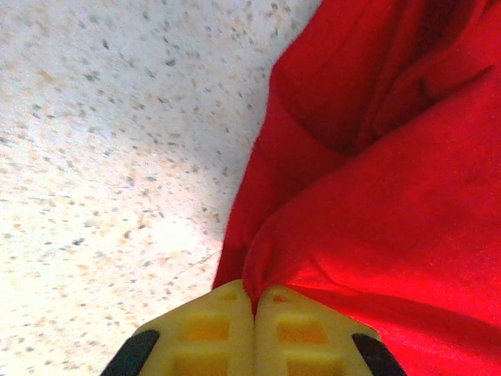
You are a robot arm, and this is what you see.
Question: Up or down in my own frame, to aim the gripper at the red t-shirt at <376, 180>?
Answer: up

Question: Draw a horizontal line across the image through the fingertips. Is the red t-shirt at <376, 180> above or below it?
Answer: Above.

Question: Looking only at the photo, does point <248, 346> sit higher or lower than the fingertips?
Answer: Lower.

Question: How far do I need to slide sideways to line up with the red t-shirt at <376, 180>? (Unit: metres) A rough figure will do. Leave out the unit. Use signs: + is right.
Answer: 0.05

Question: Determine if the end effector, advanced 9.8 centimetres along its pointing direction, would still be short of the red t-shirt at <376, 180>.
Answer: No.

